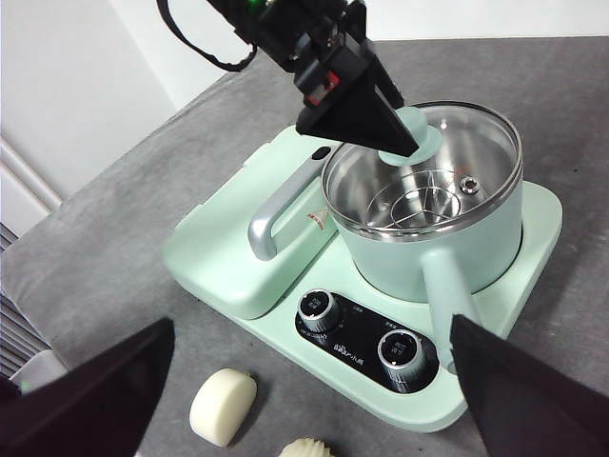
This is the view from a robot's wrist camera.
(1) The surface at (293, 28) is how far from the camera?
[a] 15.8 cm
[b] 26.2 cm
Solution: b
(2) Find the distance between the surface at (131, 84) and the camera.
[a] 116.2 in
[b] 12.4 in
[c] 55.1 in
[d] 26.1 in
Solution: c
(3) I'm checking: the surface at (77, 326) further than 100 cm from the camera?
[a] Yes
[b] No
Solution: b
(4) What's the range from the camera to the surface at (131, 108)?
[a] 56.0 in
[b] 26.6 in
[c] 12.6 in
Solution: a
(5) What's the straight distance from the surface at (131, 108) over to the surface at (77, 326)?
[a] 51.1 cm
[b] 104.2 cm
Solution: b
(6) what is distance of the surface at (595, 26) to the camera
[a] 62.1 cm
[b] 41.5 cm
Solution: a
